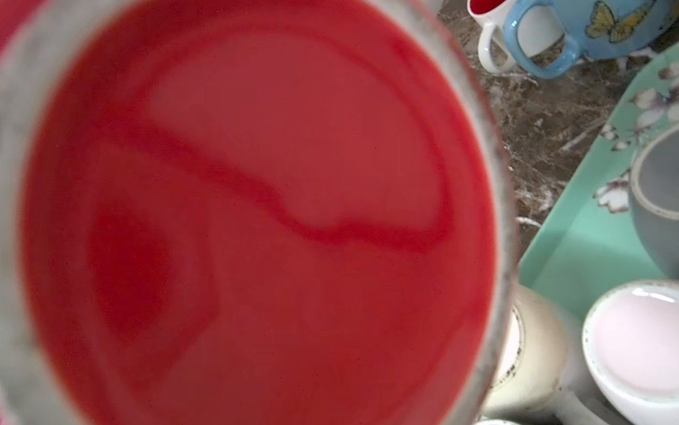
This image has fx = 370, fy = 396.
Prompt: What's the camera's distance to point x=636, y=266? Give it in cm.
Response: 27.3 centimeters

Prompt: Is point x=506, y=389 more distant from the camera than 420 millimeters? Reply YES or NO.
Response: NO

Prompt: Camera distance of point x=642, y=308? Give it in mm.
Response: 176 millimeters

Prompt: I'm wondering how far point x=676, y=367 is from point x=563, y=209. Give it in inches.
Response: 7.1 inches

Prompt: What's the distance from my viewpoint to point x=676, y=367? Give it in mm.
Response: 158 millimeters

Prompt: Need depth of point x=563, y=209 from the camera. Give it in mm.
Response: 321 millimeters

